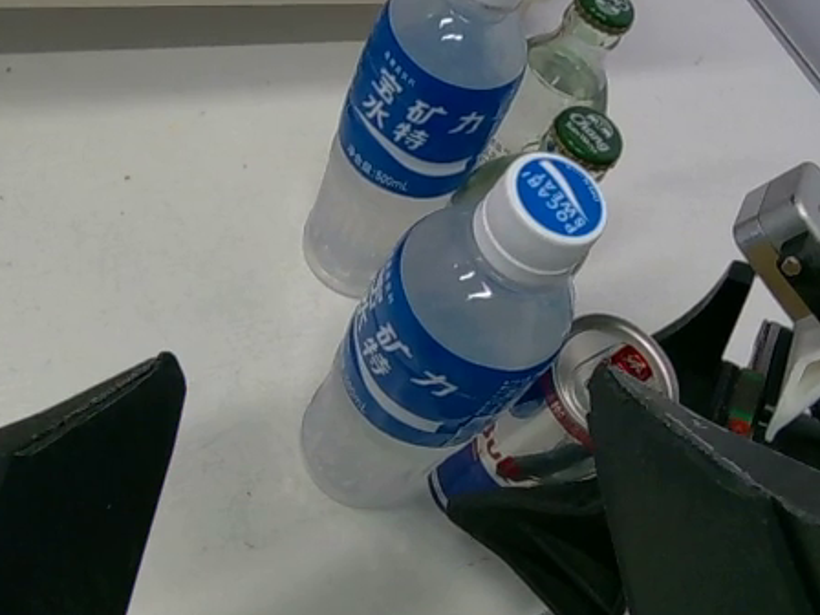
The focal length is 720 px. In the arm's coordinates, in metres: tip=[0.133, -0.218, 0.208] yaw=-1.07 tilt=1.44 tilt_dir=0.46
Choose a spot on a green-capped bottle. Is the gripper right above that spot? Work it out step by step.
Green-capped bottle: at (566, 77)
Where the gripper would land: (242, 559)
Offset right in the picture ≈ 0.098 m
Offset up in the picture ≈ 0.189 m
Picture right, in the arm's axes = (cos(yaw), sin(yaw)) = (cos(-1.07), sin(-1.07)) = (0.480, -0.877)
Picture up, in the arm's axes = (-sin(yaw), cos(yaw)) = (0.877, 0.480)
Move = offset right · picture right + offset up · picture up = 0.098 · (0.480, -0.877) + 0.189 · (0.877, 0.480) = (0.213, 0.005) m
New position = tip + move = (0.133, -0.218) + (0.213, 0.005) = (0.346, -0.213) m
Length of the move = √(0.213² + 0.005²) = 0.213 m
Lined up (within 0.02 m)? 0.213 ≥ 0.02, so no
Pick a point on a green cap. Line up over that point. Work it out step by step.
Green cap: at (603, 4)
Where the gripper would land: (242, 559)
Offset right in the picture ≈ 0.097 m
Offset up in the picture ≈ 0.201 m
Picture right, in the arm's axes = (cos(yaw), sin(yaw)) = (cos(-1.07), sin(-1.07)) = (0.480, -0.877)
Picture up, in the arm's axes = (-sin(yaw), cos(yaw)) = (0.877, 0.480)
Move = offset right · picture right + offset up · picture up = 0.097 · (0.480, -0.877) + 0.201 · (0.877, 0.480) = (0.223, 0.011) m
New position = tip + move = (0.133, -0.218) + (0.223, 0.011) = (0.356, -0.207) m
Length of the move = √(0.223² + 0.011²) = 0.223 m
Lined up already (within 0.02 m)? 0.223 ≥ 0.02, so no
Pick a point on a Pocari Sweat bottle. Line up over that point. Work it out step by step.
Pocari Sweat bottle: at (443, 59)
Where the gripper would land: (242, 559)
Offset right in the picture ≈ 0.028 m
Offset up in the picture ≈ 0.145 m
Picture right, in the arm's axes = (cos(yaw), sin(yaw)) = (cos(-1.07), sin(-1.07)) = (0.480, -0.877)
Picture up, in the arm's axes = (-sin(yaw), cos(yaw)) = (0.877, 0.480)
Move = offset right · picture right + offset up · picture up = 0.028 · (0.480, -0.877) + 0.145 · (0.877, 0.480) = (0.141, 0.045) m
New position = tip + move = (0.133, -0.218) + (0.141, 0.045) = (0.274, -0.173) m
Length of the move = √(0.141² + 0.045²) = 0.148 m
Lined up already (within 0.02 m)? 0.148 ≥ 0.02, so no
